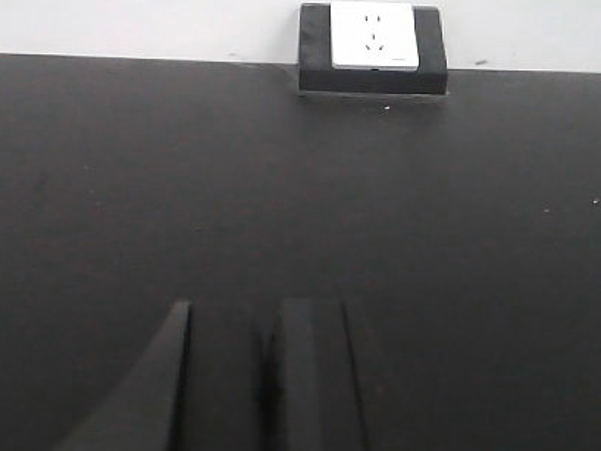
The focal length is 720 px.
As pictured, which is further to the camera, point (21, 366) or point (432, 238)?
point (432, 238)

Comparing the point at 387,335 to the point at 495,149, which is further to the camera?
the point at 495,149

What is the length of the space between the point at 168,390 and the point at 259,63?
29.14 inches

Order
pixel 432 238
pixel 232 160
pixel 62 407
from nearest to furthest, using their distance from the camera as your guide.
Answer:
pixel 62 407
pixel 432 238
pixel 232 160

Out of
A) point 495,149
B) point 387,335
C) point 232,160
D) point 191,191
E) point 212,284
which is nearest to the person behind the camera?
point 387,335

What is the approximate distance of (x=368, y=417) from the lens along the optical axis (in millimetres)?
90

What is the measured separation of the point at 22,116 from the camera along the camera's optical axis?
2.076 ft

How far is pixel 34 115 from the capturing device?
2.092 ft

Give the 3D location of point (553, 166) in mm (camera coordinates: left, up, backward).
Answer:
(-204, 48, -599)

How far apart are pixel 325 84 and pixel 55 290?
39.5 cm

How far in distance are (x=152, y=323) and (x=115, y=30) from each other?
486mm

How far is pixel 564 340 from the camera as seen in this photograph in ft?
1.324

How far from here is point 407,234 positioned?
49.2cm

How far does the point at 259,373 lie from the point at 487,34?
30.22 inches

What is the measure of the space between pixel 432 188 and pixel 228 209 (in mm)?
157

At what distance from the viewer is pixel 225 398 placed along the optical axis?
9.4cm

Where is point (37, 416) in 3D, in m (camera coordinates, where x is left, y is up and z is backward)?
(0.118, -0.086, -0.331)

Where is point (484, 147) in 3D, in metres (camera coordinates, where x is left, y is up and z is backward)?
(-0.157, 0.067, -0.626)

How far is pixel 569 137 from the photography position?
0.655 metres

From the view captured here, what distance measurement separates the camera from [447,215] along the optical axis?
0.518 metres

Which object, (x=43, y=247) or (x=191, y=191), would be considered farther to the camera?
(x=191, y=191)

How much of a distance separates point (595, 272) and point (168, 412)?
425 millimetres

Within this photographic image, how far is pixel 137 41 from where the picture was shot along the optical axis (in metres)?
0.787
